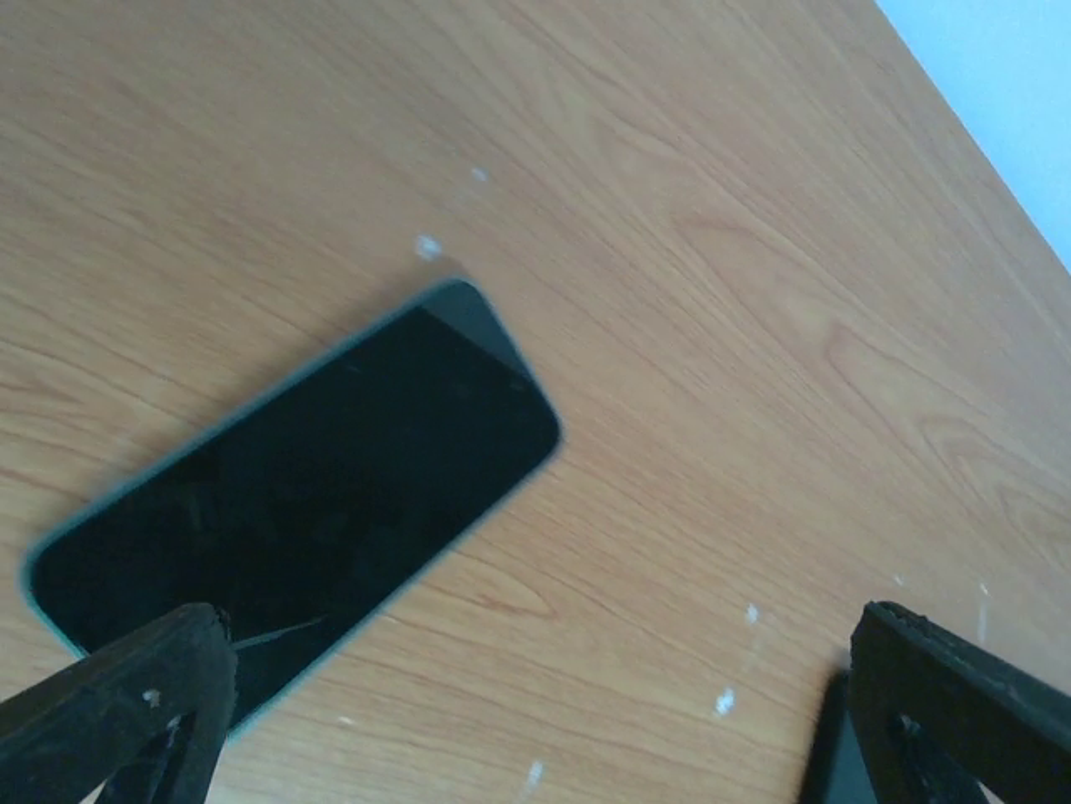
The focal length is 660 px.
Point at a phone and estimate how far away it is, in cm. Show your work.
Position in the image: (295, 518)
Endpoints: (234, 414), (369, 616)
Span in pixels = √((369 - 234)² + (616 - 414)²) = 243 px
True span ≈ 6.9 cm
Depth = focal length · true span / span in pixels = 660 · 6.9 / 243 = 18.7 cm
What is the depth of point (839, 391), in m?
0.327
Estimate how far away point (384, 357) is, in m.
0.198
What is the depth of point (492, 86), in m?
0.233
